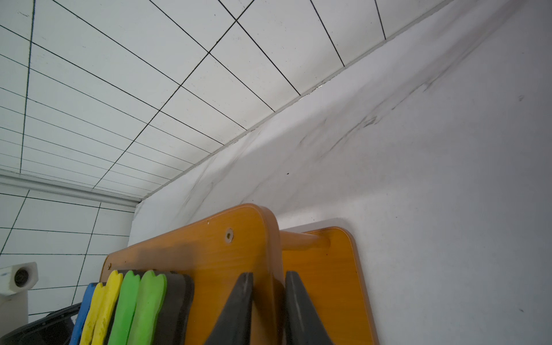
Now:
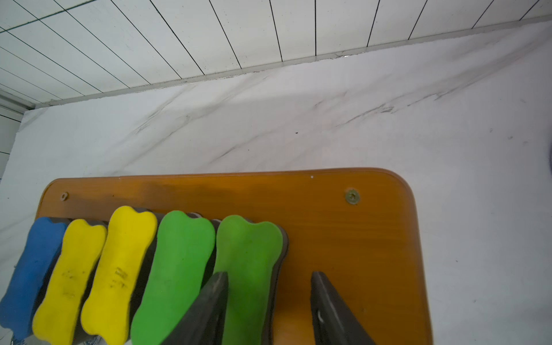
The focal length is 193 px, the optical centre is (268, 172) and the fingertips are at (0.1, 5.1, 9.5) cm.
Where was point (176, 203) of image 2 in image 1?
[148, 262]
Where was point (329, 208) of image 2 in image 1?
[216, 253]
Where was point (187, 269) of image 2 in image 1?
[126, 319]
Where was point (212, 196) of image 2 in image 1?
[162, 254]
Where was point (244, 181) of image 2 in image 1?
[175, 237]
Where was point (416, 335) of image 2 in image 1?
out of view
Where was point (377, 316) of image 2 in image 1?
out of view
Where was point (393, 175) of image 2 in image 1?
[254, 208]
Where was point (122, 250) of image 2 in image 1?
[107, 304]
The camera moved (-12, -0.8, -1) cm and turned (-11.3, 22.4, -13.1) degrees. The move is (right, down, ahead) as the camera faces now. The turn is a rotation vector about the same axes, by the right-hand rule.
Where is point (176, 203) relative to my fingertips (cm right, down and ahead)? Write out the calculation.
In image 1: (148, 262)
Lens distortion: small
Corrected for the turn = (148, 262) rotated by (11.3, -22.4, 13.1) degrees = (-6, 198)
Disparity in x = -6 - 176 = -182 px
Pixels from centre = -6 - 268 = -274 px
Depth = (focal length * move right - pixels from centre * move ahead) / disparity = (193 * (-12) - (-274) * (-1)) / (-182) = (-2316 - 274) / (-182) = -2590 / (-182) = 14.2 cm
Right of the camera: about -6.7 cm
Down from the camera: about 2.1 cm
Offset = (right, down, depth) - fingertips = (-6.7, 2.1, 14.2) - (0.1, 5.1, 9.5) = (-6.8, -3.0, 4.7) cm
Between the fingers? no
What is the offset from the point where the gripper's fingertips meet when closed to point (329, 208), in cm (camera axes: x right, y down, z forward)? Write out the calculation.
In image 1: (216, 253)
Lens distortion: small
Corrected for the turn = (216, 253) rotated by (11.3, -22.4, 13.1) degrees = (110, 199)
Disparity in x = 110 - 329 = -219 px
Pixels from centre = 110 - 268 = -158 px
Depth = (focal length * move right - pixels from centre * move ahead) / disparity = (193 * (-12) - (-158) * (-1)) / (-219) = (-2316 - 158) / (-219) = -2474 / (-219) = 11.3 cm
Right of the camera: about 3.6 cm
Down from the camera: about 1.9 cm
Offset = (right, down, depth) - fingertips = (3.6, 1.9, 11.3) - (0.1, 5.1, 9.5) = (3.5, -3.2, 1.8) cm
Between the fingers? no
